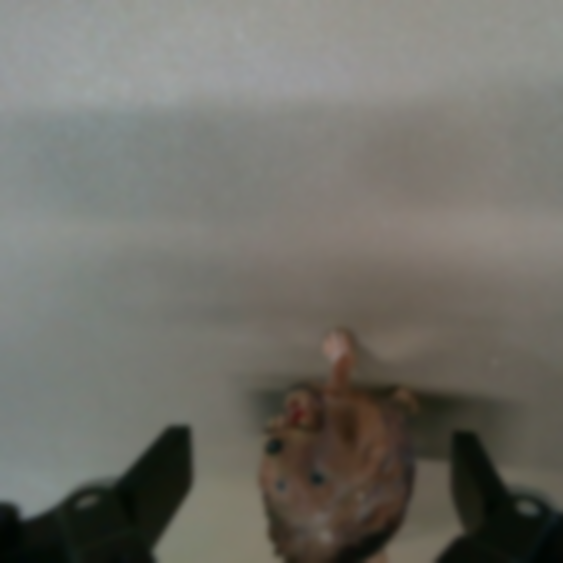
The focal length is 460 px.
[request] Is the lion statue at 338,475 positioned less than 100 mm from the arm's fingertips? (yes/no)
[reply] Yes.
